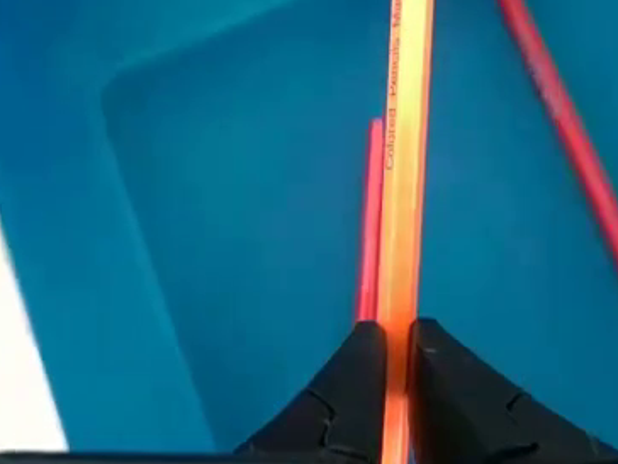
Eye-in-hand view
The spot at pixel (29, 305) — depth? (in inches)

5.2

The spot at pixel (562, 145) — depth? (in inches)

7.5

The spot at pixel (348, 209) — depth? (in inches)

7.7

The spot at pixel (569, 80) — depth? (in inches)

7.5

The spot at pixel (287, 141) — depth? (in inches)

8.0

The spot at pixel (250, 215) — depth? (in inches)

7.8

